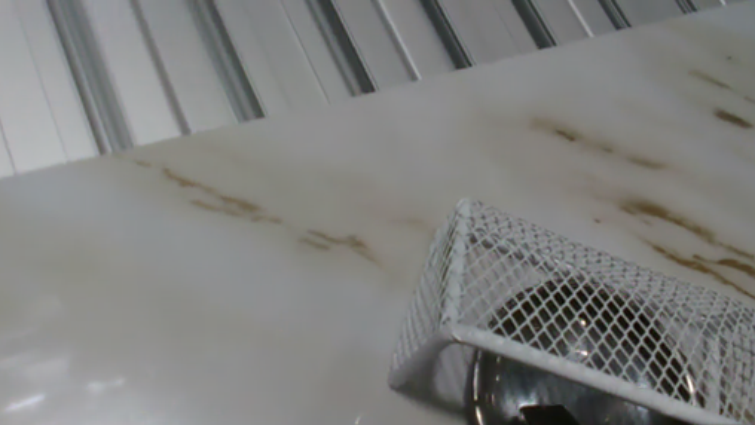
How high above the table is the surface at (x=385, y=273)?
0.0 inches
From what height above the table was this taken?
8.0 inches
